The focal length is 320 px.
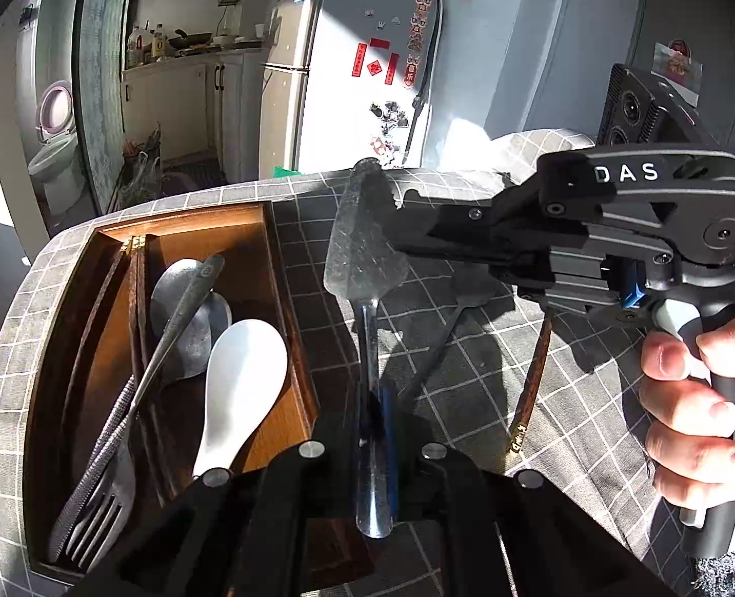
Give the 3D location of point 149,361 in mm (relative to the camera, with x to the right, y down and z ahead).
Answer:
(-121, 34, 142)

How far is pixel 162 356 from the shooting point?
138 mm

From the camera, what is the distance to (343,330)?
0.687 feet

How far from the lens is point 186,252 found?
0.740ft

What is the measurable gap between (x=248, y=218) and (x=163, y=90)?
6.170ft

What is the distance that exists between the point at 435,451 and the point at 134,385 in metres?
0.159

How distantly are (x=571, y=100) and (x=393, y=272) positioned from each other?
3.860 ft

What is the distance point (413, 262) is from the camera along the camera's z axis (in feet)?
0.904

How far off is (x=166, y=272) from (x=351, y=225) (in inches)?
5.46

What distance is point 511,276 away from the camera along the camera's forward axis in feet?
0.453

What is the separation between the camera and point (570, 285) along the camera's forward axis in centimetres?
12.7

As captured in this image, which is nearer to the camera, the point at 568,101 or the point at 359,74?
the point at 359,74

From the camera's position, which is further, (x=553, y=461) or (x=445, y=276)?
(x=445, y=276)

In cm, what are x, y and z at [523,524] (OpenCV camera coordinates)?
(3.3, 4.8, 4.8)

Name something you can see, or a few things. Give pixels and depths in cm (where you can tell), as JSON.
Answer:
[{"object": "brown chopstick", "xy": [533, 373], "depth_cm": 20.6}, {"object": "wooden utensil tray", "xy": [271, 235], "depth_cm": 22.8}, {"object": "metal cake server", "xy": [361, 256], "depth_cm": 12.5}, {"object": "white spoon", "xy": [242, 373], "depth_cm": 14.6}, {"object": "fork", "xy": [92, 513]}, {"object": "metal spoon", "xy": [196, 345], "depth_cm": 15.4}]

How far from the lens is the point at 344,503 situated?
0.198ft

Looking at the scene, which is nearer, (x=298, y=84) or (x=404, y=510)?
(x=404, y=510)

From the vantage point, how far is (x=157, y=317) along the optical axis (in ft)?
0.548
